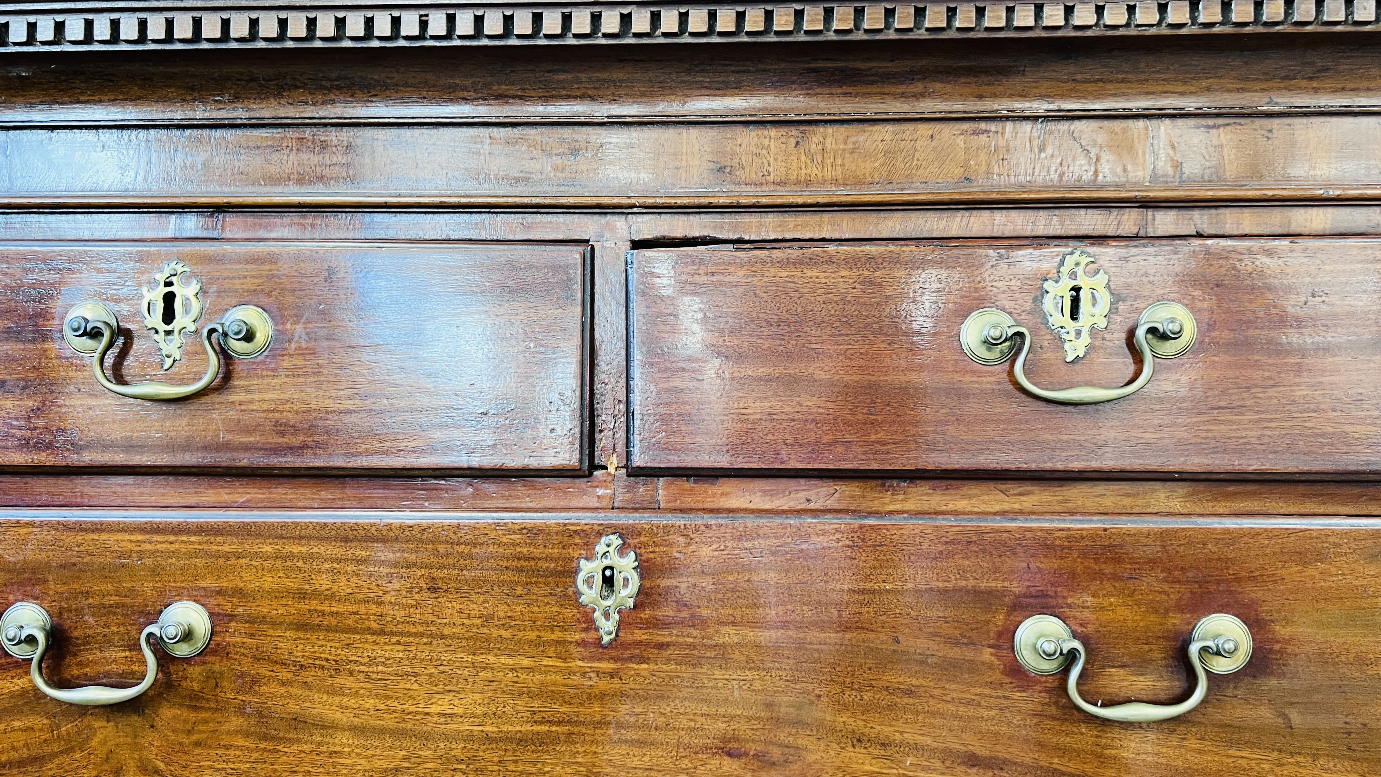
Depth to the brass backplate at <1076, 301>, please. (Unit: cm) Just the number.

52.6

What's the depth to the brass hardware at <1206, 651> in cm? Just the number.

51.5

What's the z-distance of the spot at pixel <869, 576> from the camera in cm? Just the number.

53.5

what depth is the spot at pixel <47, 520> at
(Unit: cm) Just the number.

54.4

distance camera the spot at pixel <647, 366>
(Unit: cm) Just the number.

53.7

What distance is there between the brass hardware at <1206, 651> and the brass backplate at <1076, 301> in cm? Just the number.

20.6

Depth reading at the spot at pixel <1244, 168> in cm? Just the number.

53.2

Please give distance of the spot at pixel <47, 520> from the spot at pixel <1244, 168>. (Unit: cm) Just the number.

72.2

